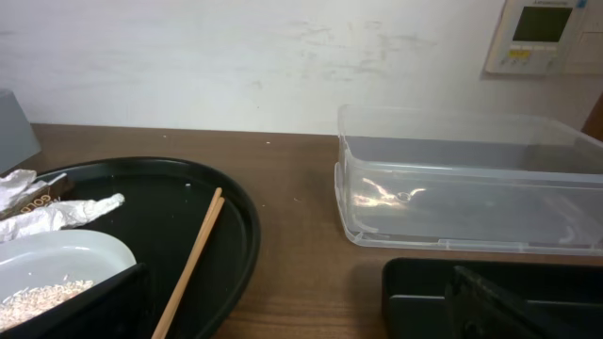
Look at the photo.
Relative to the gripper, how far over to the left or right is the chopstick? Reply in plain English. About 10.4 centimeters to the left.
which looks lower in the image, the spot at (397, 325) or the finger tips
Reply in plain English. The spot at (397, 325) is lower in the image.
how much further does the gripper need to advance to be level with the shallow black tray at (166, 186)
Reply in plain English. About 30.7 centimeters along the axis.
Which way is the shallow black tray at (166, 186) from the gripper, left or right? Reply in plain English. Should be left.
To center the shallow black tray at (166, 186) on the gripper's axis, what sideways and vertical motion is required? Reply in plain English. It's 18.9 centimeters to the left and 13.1 centimeters down in the gripper's frame.
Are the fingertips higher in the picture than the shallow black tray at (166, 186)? No.
